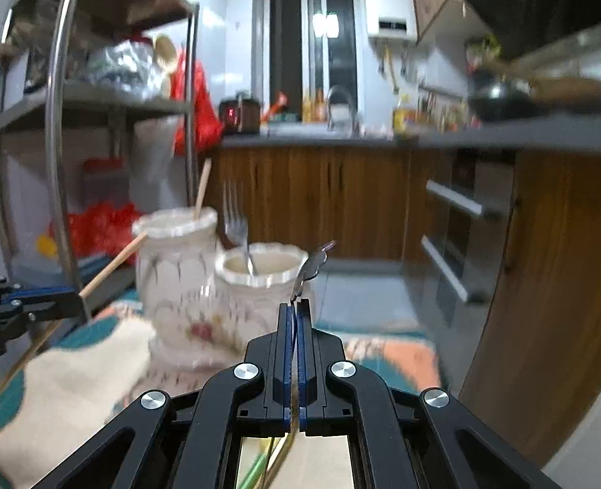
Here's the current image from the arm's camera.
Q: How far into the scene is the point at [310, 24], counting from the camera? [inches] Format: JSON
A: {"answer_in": 74.4}
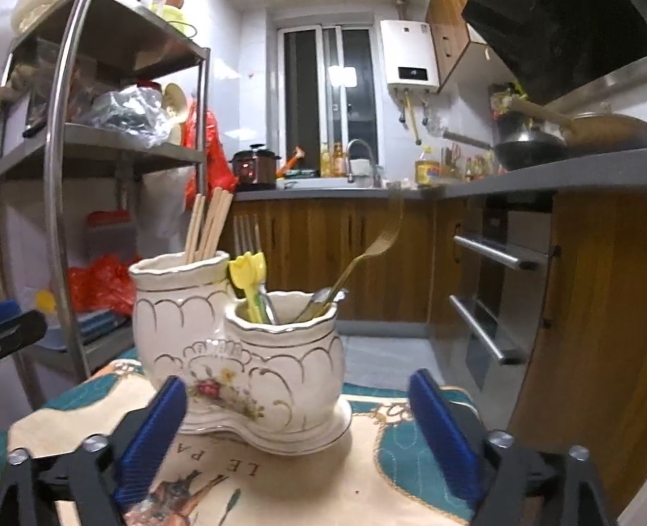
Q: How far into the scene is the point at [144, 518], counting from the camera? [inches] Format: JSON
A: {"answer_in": 5.0}
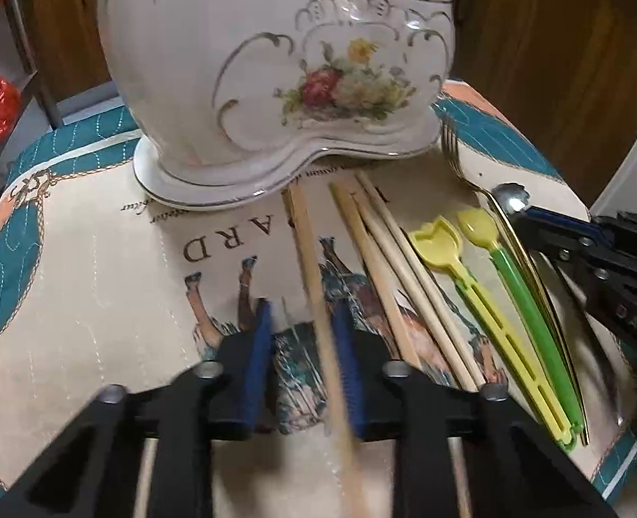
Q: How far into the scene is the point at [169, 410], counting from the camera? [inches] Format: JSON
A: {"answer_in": 2.3}
